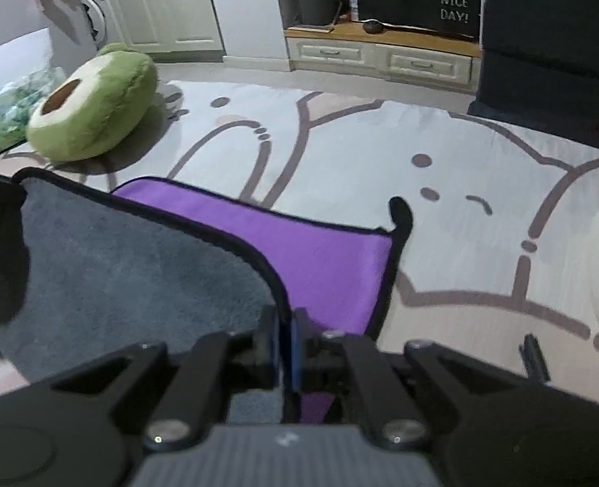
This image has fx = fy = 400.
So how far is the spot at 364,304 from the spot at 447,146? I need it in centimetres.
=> 19.8
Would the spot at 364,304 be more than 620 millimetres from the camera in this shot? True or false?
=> false
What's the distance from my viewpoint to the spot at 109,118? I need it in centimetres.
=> 38.3
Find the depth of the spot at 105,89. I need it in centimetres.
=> 37.9
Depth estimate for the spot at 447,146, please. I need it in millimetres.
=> 367
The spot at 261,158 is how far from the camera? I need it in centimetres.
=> 39.0
